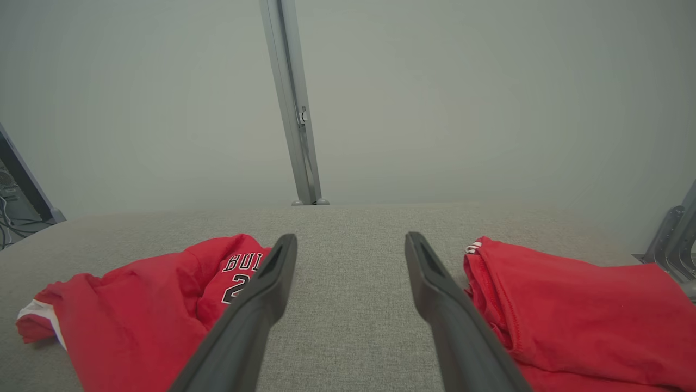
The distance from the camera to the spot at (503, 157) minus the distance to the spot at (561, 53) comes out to 12.7 centimetres.
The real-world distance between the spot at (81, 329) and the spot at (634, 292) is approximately 46.4 centimetres.
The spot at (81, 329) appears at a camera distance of 21.1 centimetres.
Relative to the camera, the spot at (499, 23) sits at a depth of 53.3 centimetres.
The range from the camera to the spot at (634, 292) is 21.8 centimetres.
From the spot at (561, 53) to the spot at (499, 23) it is 14.7 centimetres.
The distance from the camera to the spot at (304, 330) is 24.9 centimetres.
